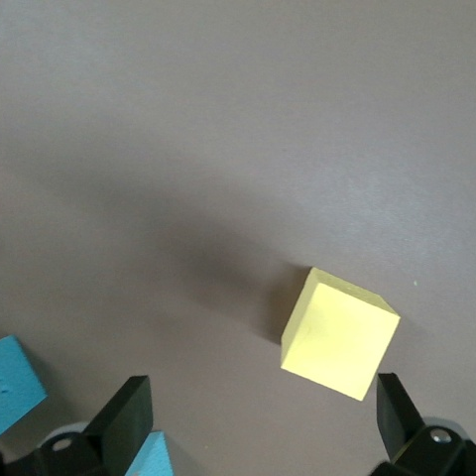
TCP aim correction toward the light blue cube at (6, 389) (cm; use signs: + is right and up)	[-19.8, -6.4]
the yellow cube at (341, 326) lateral offset from the jaws (cm; use signs: + is right)	4.6
the light blue cube at (6, 389) depth (from camera) (cm)	28.2
the yellow cube at (341, 326) ahead of fingertips along the approach axis (cm)	8.8
